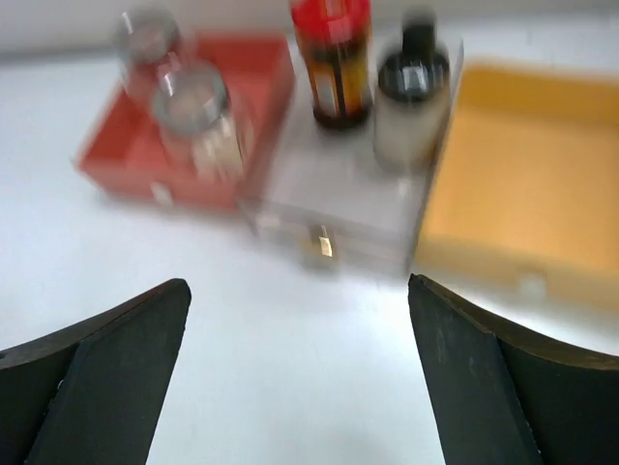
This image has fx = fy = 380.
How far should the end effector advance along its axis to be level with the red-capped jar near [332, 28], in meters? Ignoring sideways offset, the red-capped jar near [332, 28] is ahead of the fingertips along the tool axis by 0.235 m.
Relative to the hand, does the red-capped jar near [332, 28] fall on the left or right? In the photo, the red-capped jar near [332, 28] is found to the right of the gripper.
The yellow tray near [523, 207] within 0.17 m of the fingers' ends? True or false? false
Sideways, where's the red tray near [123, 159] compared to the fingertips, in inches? The horizontal offset in the image from the tool tip to the red tray near [123, 159] is 8.5 in left.
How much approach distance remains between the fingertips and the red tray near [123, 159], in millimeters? The remaining forward travel before the fingers are even with the red tray near [123, 159] is 276 mm.
